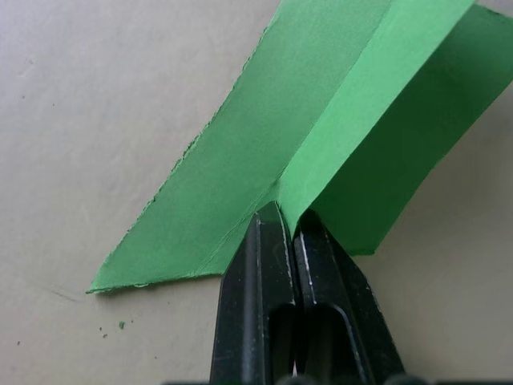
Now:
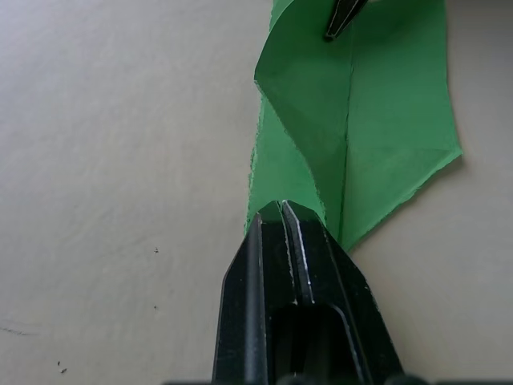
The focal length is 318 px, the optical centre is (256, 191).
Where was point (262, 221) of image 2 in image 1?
on the gripper
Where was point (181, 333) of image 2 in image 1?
[203, 321]
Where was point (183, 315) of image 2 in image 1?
[205, 305]
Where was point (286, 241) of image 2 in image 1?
on the gripper
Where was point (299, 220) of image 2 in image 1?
on the gripper
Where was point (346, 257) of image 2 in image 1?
on the gripper
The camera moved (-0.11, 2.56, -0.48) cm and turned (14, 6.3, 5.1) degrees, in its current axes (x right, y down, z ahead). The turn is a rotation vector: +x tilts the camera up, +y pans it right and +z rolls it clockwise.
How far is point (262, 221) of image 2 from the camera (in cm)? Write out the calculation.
In image 1: it moves with the camera, so can't triangulate
Depth by eye ≈ 8.2 cm
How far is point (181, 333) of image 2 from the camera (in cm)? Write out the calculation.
In image 1: (203, 321)
Lens distortion: small
With the camera's turn undone = (203, 321) rotated by (-14, -6.3, -5.1) degrees = (173, 436)
Shift in y = 436 - 333 = 103 px
Pixels from centre = 436 - 191 = 245 px
Depth = (focal length · move down - pixels from centre · move ahead) / shift = (318 · 2.56 - 245 · (-0.48)) / 103 = (814.08 - (-117.6)) / 103 = 931.68 / 103 = 9.0 cm
